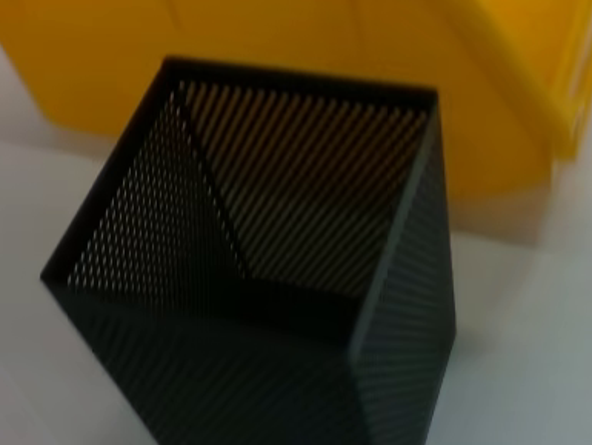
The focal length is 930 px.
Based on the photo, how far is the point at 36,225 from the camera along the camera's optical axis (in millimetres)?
359

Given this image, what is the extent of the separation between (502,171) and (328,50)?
0.070 meters

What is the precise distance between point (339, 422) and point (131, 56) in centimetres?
16.5

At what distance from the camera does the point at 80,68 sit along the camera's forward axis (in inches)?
13.35

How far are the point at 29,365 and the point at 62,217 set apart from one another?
6.4 cm

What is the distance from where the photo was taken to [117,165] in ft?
0.733

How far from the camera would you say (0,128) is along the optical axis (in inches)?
15.60

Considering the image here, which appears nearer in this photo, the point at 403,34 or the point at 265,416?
the point at 265,416

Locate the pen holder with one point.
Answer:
(259,322)

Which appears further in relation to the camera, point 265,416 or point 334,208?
point 334,208

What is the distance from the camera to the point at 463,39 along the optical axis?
25.3cm

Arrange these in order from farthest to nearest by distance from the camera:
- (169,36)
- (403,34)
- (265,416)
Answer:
(169,36) > (403,34) > (265,416)

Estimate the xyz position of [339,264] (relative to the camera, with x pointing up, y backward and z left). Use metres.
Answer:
(-0.013, -0.293, -0.013)

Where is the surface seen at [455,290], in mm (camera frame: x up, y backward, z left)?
(-22, -309, -53)

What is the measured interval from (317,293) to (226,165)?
0.218 ft

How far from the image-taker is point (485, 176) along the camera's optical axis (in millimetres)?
308

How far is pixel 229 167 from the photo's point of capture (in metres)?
0.266

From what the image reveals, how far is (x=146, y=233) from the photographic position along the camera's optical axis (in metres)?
0.244
